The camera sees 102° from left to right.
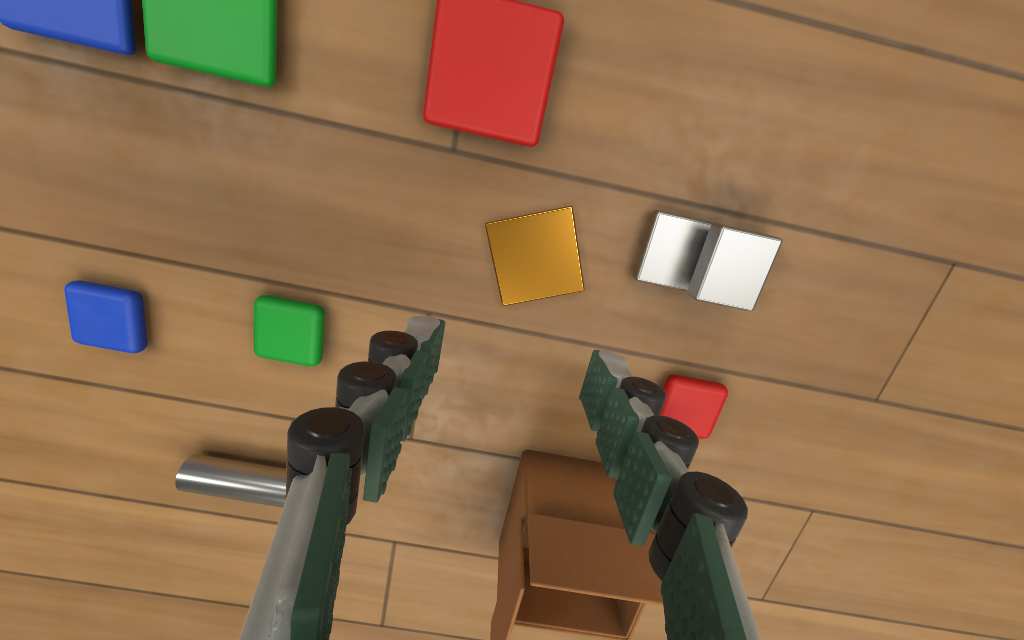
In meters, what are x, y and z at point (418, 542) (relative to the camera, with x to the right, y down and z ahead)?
(-0.106, 0.252, 0.471)

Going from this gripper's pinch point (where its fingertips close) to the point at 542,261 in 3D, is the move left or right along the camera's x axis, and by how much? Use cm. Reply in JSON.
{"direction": "right", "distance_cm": 2.5}

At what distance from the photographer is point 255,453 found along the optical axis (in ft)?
1.414

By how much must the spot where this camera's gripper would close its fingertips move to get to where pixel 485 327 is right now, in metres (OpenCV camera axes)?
(-0.025, -0.015, 0.236)

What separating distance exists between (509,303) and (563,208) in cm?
9.4

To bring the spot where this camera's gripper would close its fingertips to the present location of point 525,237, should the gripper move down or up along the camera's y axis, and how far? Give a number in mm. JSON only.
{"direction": "up", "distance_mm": 92}

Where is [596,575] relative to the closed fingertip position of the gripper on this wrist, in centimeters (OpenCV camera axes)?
(6.0, 16.2, 15.0)

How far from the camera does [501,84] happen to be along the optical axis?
302mm

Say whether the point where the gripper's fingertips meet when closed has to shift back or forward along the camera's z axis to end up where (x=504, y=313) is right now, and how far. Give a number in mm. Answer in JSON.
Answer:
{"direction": "forward", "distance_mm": 231}

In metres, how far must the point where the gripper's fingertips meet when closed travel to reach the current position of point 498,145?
0.245

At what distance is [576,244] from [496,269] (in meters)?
0.072

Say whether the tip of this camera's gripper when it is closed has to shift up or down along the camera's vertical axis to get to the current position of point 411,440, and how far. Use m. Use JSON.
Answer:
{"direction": "down", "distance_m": 0.102}

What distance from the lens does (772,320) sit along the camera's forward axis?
0.381m

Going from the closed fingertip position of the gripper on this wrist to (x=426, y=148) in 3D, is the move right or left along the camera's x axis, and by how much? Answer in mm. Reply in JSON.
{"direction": "left", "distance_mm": 69}

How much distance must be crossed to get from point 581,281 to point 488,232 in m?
0.091

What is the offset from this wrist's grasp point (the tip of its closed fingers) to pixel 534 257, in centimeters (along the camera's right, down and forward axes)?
(1.8, -7.6, 21.0)

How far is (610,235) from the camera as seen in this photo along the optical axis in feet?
1.166

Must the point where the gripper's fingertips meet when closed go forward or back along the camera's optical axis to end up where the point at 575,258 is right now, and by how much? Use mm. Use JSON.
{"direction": "forward", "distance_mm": 210}

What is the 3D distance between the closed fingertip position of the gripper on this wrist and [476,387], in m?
0.263

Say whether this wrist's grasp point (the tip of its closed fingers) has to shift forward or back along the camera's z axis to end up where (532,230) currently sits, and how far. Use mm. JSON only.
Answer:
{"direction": "forward", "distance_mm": 202}
